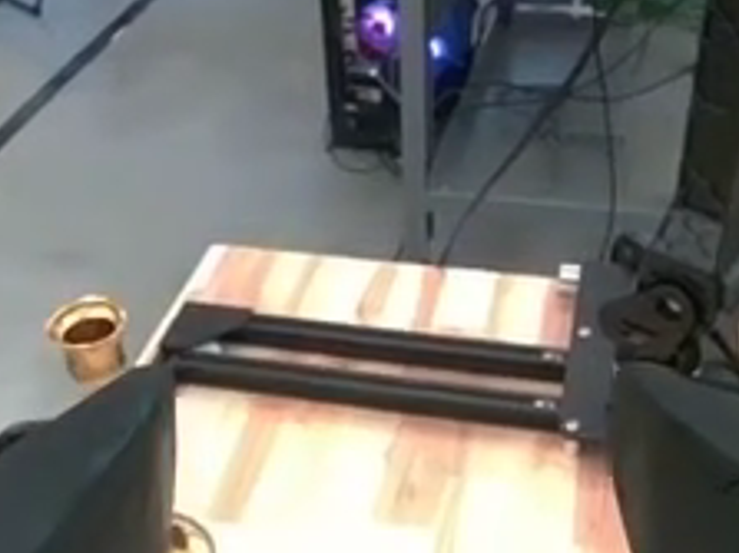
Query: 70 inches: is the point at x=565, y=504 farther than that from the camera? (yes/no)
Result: No
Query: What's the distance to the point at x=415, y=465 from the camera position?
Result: About 0.852 meters
